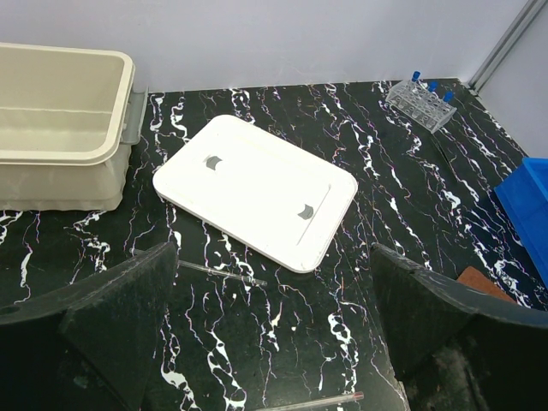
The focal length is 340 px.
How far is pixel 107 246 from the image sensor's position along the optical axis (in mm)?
470

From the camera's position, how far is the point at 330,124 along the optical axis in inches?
27.04

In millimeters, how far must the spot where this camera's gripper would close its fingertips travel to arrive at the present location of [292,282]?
343

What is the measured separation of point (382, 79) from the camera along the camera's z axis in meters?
0.804

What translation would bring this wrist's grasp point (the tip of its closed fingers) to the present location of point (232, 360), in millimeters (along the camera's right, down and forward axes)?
(-51, 168, 260)

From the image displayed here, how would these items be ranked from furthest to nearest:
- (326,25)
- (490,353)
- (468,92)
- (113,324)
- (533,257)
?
(468,92), (326,25), (533,257), (113,324), (490,353)

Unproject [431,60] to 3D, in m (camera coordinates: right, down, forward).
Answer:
(0.379, -0.359, 0.800)

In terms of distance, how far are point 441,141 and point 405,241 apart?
0.950 feet

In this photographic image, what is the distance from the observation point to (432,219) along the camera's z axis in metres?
0.583

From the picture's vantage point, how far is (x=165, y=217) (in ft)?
1.670

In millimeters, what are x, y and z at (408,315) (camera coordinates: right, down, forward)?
(43, 34, 107)

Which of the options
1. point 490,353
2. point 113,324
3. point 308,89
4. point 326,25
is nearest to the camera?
point 490,353

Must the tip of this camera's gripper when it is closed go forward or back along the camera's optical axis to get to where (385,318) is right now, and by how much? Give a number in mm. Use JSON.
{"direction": "back", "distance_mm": 21}

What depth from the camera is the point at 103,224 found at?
1.595 feet

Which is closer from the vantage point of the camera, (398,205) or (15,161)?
(15,161)

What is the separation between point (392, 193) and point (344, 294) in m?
0.224

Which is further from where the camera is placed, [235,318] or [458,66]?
[458,66]

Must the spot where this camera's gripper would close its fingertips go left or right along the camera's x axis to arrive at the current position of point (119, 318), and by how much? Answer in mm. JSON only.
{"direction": "left", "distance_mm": 43}

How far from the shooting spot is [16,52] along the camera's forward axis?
0.468m

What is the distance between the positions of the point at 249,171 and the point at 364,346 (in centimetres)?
32.6

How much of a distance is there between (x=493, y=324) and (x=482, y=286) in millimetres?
532

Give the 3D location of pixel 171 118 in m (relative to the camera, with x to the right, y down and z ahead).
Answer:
(-0.196, -0.171, 0.630)

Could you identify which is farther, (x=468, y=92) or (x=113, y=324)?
(x=468, y=92)

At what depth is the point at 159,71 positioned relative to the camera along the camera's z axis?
2.075 ft

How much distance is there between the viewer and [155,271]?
0.125 metres

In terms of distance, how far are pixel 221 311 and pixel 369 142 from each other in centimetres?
44.2

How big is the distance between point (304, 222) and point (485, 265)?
1.014 ft
